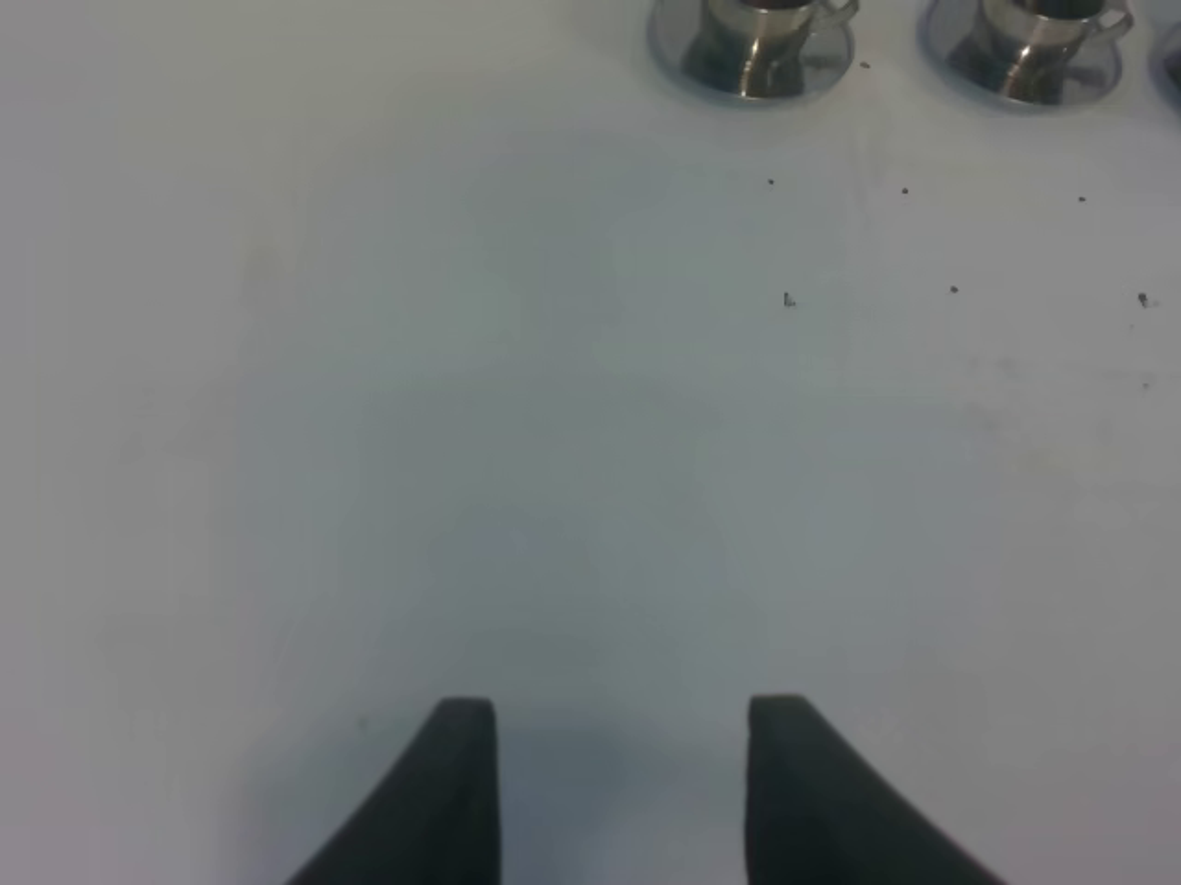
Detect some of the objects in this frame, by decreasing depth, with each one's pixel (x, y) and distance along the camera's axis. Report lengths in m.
1. silver metal saucer: [954, 32], 0.506 m
2. silver metal saucer: [679, 43], 0.497 m

